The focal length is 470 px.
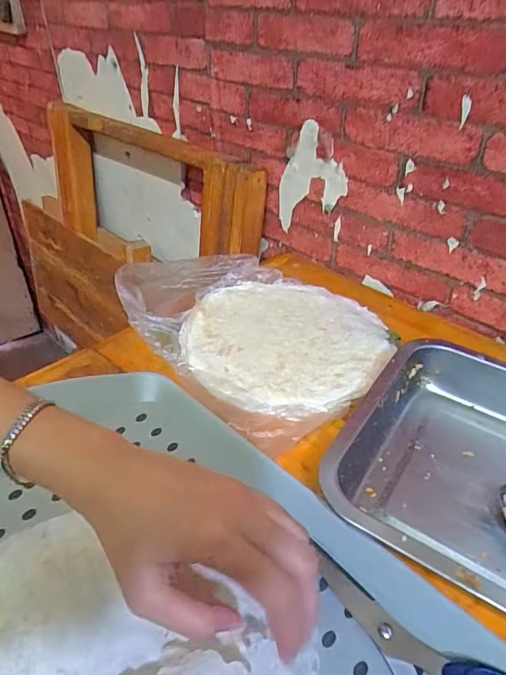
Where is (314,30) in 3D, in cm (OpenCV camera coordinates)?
(6.2, -30.6, 47.1)

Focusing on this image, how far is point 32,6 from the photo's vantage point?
807 mm

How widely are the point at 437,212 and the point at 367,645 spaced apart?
1.259 ft

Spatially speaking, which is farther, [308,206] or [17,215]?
[17,215]

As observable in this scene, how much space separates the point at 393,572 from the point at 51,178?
1303 millimetres

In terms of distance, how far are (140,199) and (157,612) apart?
0.765 m

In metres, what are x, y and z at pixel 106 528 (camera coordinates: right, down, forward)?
(-0.077, 0.100, 0.247)

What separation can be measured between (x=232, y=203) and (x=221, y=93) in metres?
0.138

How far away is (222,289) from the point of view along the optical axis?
546 mm

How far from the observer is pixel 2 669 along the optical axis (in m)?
0.245

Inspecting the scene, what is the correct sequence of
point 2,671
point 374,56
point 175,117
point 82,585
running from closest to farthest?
1. point 2,671
2. point 82,585
3. point 374,56
4. point 175,117

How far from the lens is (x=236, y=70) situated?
566 mm

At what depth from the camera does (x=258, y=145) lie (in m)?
0.597

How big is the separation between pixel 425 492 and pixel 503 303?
0.236 m

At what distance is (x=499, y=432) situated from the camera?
0.383m

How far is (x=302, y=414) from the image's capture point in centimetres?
38.7

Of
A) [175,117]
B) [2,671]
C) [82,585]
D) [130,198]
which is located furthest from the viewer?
[130,198]

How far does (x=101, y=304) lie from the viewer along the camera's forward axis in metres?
0.973

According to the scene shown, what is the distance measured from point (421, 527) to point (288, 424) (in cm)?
11.8

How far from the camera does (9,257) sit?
1.380 metres

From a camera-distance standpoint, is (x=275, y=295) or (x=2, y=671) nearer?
(x=2, y=671)

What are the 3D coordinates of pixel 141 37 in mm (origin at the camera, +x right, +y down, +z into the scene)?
(-161, -433, 682)
